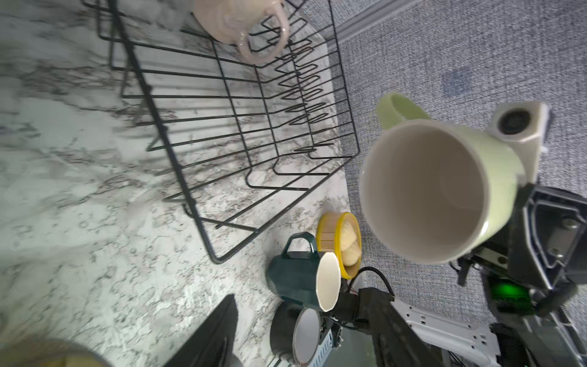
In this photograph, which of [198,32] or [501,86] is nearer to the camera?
[198,32]

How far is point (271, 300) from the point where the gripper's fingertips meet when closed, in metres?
0.316

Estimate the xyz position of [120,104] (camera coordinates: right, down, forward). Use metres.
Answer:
(-0.192, -0.083, 0.217)

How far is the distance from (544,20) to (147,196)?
2.911 feet

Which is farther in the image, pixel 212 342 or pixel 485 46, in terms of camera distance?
pixel 485 46

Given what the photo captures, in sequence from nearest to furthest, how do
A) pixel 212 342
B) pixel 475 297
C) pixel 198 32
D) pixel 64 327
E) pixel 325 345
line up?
1. pixel 212 342
2. pixel 64 327
3. pixel 198 32
4. pixel 325 345
5. pixel 475 297

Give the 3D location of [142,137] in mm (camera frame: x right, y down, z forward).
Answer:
(-179, -53, 229)

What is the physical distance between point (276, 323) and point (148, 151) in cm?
32.0

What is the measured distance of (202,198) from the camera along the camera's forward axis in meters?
0.281

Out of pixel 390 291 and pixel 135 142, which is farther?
pixel 390 291

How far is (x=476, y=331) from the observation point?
404mm

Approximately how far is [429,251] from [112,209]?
27.9 cm

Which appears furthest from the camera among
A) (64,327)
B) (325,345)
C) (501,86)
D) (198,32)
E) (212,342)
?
(501,86)

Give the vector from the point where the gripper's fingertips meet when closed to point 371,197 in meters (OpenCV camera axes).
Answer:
(0.053, -0.044, 0.061)

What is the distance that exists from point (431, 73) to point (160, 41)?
694mm

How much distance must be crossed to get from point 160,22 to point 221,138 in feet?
0.482

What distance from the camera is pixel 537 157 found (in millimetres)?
176

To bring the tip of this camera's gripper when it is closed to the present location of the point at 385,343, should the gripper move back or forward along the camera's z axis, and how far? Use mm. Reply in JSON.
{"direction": "back", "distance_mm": 33}

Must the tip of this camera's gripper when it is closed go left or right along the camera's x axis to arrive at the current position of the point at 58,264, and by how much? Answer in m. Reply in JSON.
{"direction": "left", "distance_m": 0.202}

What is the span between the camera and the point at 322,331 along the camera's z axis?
48.4 cm

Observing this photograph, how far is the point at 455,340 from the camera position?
397 mm

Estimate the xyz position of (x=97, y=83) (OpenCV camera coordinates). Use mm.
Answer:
(-202, -98, 203)

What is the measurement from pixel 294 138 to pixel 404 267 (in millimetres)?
603

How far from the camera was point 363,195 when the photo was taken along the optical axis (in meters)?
0.153

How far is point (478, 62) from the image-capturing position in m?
0.564

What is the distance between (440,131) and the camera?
0.125 meters

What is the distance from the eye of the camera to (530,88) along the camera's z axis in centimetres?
51.8
